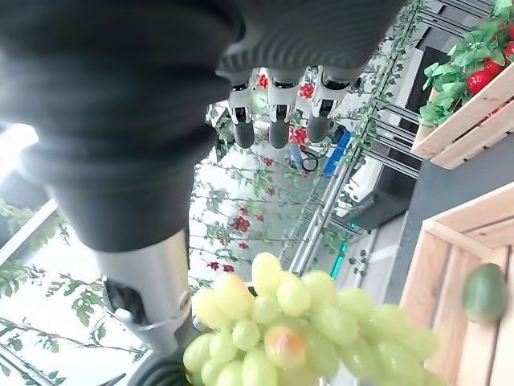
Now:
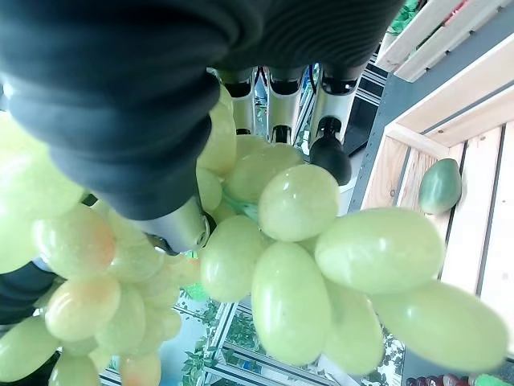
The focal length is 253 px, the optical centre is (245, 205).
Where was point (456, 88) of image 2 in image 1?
[496, 201]
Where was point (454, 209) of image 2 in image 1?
[500, 323]
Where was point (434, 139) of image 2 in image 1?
[476, 239]
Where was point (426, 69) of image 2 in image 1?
[464, 160]
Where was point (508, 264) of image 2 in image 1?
out of view
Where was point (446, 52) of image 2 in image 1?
[484, 147]
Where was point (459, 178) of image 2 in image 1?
[504, 286]
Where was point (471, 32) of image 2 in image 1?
[507, 133]
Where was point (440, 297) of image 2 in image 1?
out of view
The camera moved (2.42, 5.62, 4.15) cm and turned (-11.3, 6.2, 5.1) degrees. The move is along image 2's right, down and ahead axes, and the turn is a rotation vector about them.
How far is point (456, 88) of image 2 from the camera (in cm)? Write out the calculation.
Same point in image 1: (496, 201)
Lens distortion: small
Corrected for the turn = (496, 201) rotated by (11.3, -6.2, -5.1) degrees = (450, 133)
Parallax in y = 133 − 88 = 45 px
Pixels from centre = 133 − 205 = -72 px
Depth = (focal length × move down − pixels from centre × move ahead) ÷ parallax = (253 × 5.62 − (-72) × 4.15) ÷ 45 = (1421.86 − (-298.8)) ÷ 45 = 1720.66 ÷ 45 = 38.2 cm
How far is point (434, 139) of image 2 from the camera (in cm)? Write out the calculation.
Same point in image 1: (476, 239)
Lens distortion: small
Corrected for the turn = (476, 239) rotated by (11.3, -6.2, -5.1) degrees = (430, 170)
Parallax in y = 170 − 139 = 31 px
Pixels from centre = 170 − 205 = -35 px
Depth = (focal length × move down − pixels from centre × move ahead) ÷ parallax = (253 × 5.62 − (-35) × 4.15) ÷ 31 = (1421.86 − (-145.25)) ÷ 31 = 1567.11 ÷ 31 = 50.6 cm
